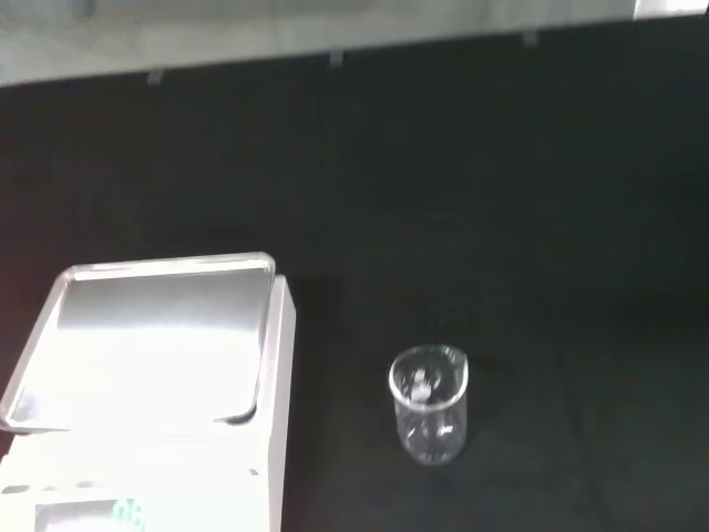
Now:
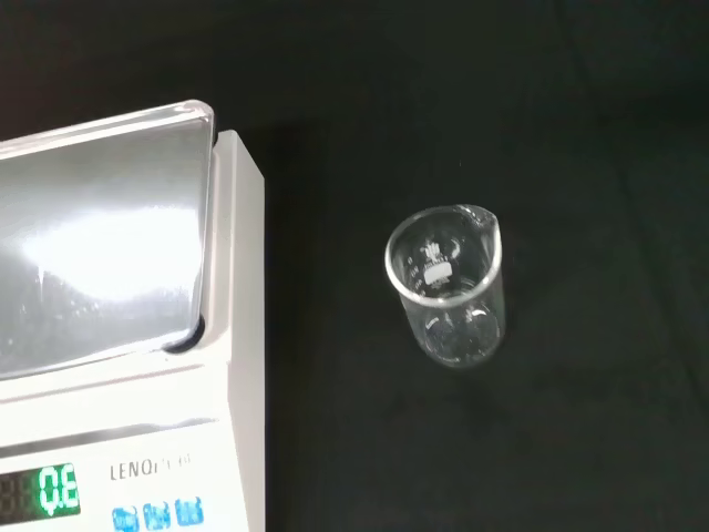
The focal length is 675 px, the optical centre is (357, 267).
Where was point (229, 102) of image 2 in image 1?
[274, 255]
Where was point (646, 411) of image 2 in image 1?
[558, 507]
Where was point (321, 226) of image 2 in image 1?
[336, 352]
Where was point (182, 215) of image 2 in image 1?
[246, 333]
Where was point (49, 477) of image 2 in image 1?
[122, 508]
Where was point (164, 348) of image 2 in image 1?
[227, 420]
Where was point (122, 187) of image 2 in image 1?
[204, 306]
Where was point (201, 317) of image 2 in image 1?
[255, 402]
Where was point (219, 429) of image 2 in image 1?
[258, 481]
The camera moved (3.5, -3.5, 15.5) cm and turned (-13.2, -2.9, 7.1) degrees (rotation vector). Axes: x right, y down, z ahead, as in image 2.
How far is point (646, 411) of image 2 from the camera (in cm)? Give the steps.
Same point in image 1: (558, 507)
Lens distortion: small
Without the rotation = (558, 507) rotated by (13.2, 2.9, -7.1) degrees = (603, 318)
Disparity in y = 318 - 411 = -93 px
Pixels from centre = 318 - 267 = 51 px
Depth = (focal length * move down - pixels from centre * move ahead) / disparity = (675 * (-3.5) - 51 * 15.5) / (-93) = (-2362.5 - 790.5) / (-93) = -3153 / (-93) = 33.9 cm
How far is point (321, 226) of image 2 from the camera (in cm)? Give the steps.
Same point in image 1: (336, 352)
Lens distortion: small
Without the rotation = (336, 352) rotated by (13.2, 2.9, -7.1) degrees = (371, 196)
Disparity in x = 371 - 321 = 50 px
Pixels from centre = 371 - 357 = 14 px
Depth = (focal length * move right - pixels from centre * move ahead) / disparity = (675 * 3.5 - 14 * 15.5) / 50 = (2362.5 - 217) / 50 = 2145.5 / 50 = 42.9 cm
